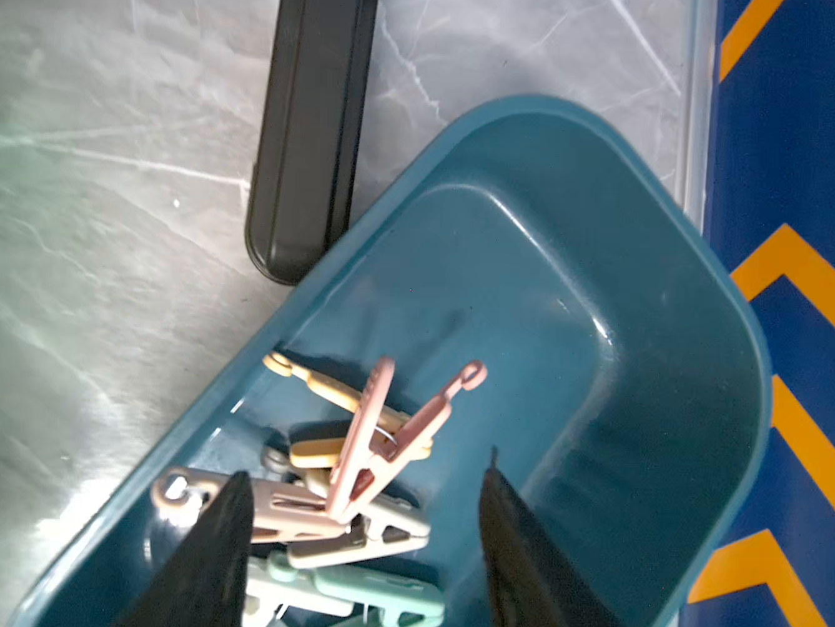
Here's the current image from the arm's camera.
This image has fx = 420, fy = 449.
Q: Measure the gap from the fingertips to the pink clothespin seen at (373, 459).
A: 6.6 centimeters
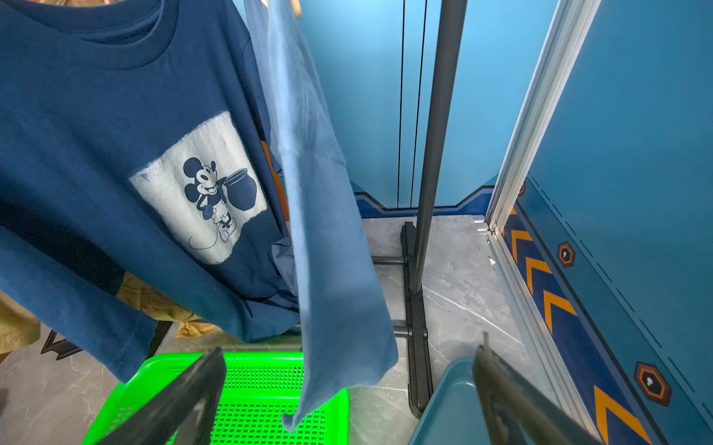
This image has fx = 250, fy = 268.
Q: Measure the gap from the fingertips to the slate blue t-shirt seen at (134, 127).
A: 34.4 centimeters
